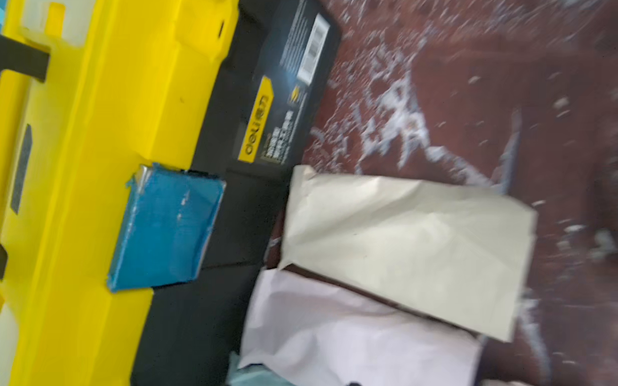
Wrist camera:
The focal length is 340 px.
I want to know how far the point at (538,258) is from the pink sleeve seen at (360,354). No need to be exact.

12 cm

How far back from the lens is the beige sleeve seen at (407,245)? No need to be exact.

23 cm

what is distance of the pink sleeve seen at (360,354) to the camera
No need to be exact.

23 cm

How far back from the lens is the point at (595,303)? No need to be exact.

20 cm

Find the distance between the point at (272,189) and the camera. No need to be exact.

28 cm

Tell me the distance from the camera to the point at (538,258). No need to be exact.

21 cm

